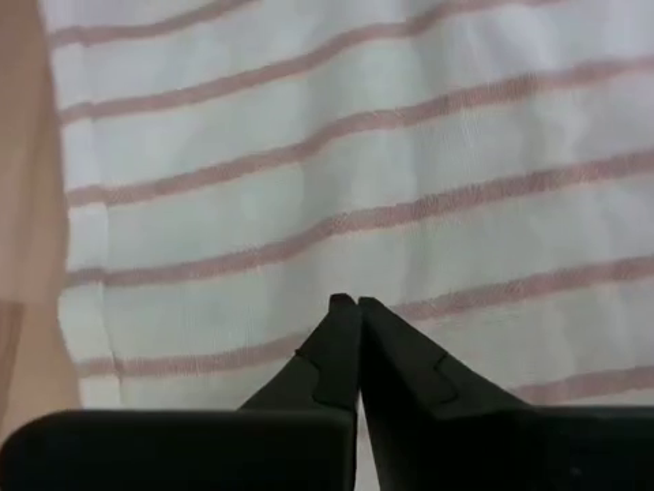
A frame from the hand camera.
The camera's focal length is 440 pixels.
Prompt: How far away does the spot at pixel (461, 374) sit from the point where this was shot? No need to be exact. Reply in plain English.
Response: The camera is 3 inches from the spot at pixel (461, 374).

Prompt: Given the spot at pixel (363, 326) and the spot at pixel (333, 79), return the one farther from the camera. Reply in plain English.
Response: I'd go with the spot at pixel (333, 79).

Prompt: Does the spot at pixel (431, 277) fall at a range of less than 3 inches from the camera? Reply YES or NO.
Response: NO

